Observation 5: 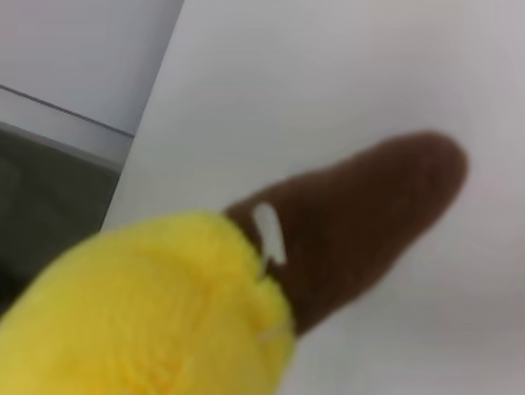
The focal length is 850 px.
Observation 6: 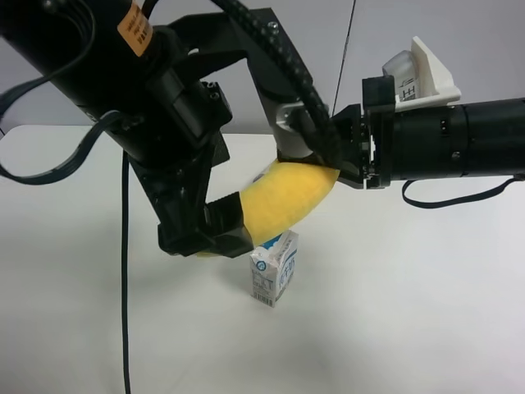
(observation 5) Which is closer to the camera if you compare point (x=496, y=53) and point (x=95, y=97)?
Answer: point (x=496, y=53)
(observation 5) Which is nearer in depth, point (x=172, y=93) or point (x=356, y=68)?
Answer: point (x=356, y=68)
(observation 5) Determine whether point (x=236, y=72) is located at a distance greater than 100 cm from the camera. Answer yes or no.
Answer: no
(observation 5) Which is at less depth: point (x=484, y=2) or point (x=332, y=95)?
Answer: point (x=484, y=2)
